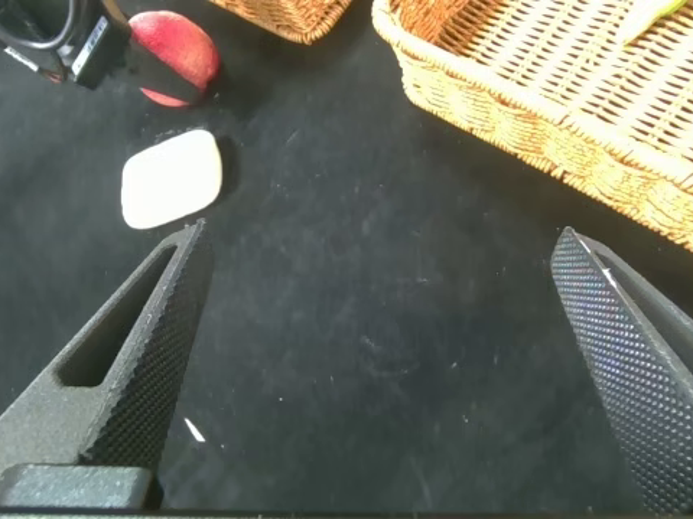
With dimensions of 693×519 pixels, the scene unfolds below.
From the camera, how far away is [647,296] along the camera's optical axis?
0.309 ft

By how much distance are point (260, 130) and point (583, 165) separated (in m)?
0.230

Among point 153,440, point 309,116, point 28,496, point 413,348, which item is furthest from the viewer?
point 309,116

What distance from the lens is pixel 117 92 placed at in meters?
0.439

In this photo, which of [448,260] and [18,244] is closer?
[448,260]

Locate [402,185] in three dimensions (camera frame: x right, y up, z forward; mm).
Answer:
(36, 48, 304)

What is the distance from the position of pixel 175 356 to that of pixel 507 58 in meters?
0.282

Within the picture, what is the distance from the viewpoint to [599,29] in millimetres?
280

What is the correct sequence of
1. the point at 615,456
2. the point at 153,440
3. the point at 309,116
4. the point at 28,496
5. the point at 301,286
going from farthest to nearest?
1. the point at 309,116
2. the point at 301,286
3. the point at 615,456
4. the point at 153,440
5. the point at 28,496

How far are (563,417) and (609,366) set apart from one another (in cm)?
15.9

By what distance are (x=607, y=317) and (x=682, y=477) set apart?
33 mm

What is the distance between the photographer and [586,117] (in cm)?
20.2

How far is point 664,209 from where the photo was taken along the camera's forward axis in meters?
0.217

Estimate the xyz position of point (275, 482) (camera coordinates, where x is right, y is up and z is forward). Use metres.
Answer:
(-0.043, -0.136, 0.282)

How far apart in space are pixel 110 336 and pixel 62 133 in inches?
17.82

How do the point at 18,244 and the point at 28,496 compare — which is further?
the point at 18,244

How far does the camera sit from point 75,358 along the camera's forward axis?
0.274ft

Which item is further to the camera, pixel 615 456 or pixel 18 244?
pixel 18 244

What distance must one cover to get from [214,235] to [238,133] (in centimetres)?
8.4

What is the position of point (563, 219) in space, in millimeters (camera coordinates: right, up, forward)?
(121, 22, 261)

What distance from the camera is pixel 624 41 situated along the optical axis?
0.270 meters

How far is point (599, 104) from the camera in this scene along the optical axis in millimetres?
267

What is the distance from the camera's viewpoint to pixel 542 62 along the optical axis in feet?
0.943
